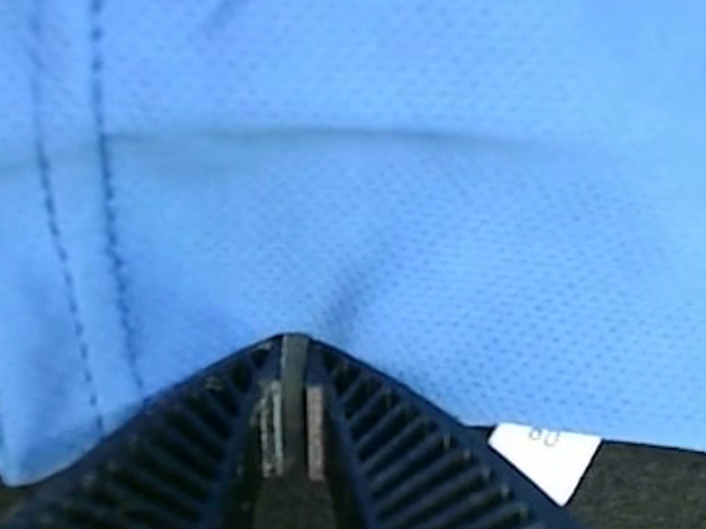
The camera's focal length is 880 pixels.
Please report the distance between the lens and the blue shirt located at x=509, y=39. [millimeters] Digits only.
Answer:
109
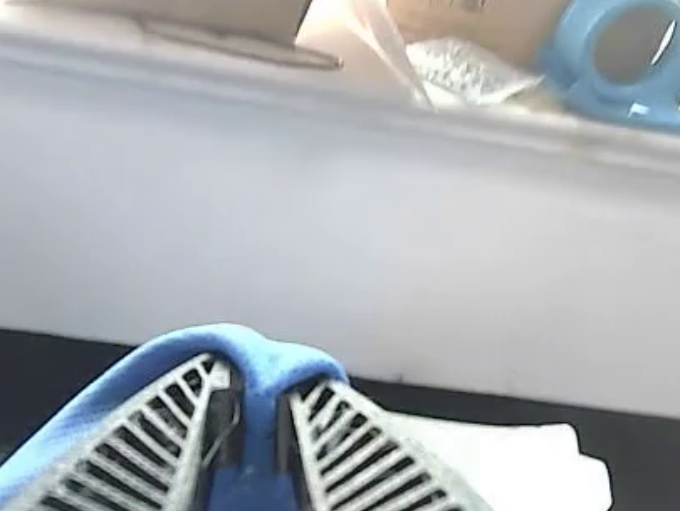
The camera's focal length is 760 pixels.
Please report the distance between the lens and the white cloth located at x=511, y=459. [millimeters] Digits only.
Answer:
492
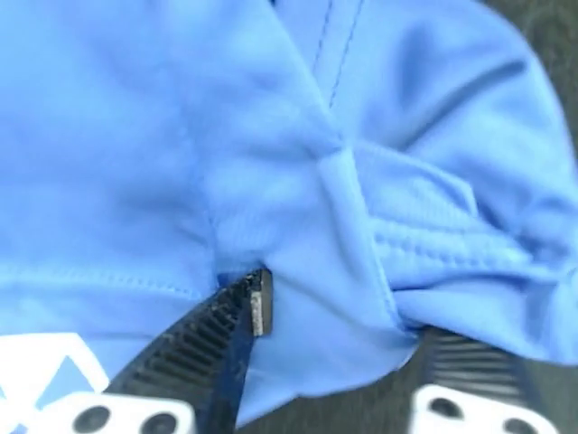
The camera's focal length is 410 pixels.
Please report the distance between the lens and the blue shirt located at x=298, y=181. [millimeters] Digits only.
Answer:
117
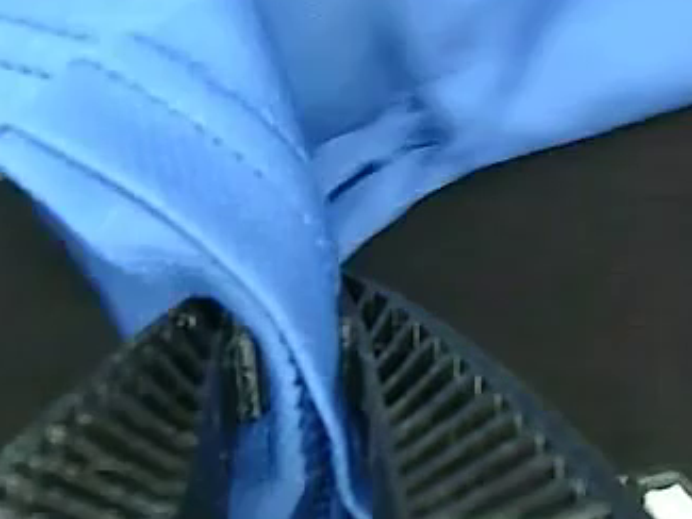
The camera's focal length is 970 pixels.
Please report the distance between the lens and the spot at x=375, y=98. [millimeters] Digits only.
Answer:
203
